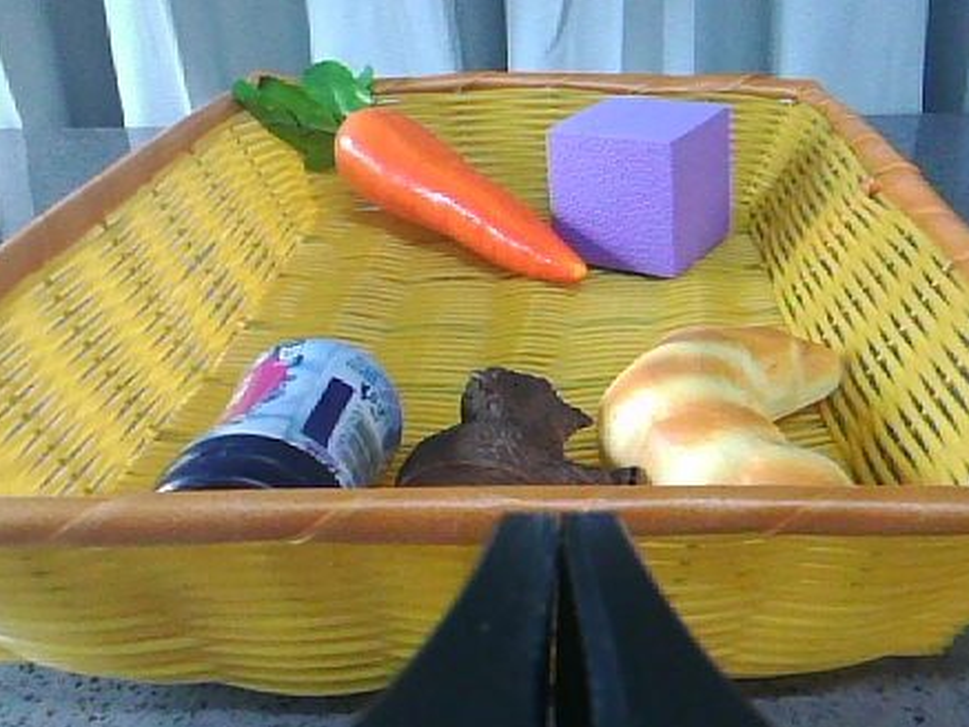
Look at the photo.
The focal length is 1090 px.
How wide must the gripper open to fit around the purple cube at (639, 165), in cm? About 8 cm
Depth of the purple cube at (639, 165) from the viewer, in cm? About 44 cm
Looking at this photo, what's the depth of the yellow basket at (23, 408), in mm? About 293 mm
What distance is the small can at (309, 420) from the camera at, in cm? About 27 cm
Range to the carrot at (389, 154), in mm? About 480 mm
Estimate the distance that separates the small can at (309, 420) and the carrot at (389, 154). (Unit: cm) About 23 cm
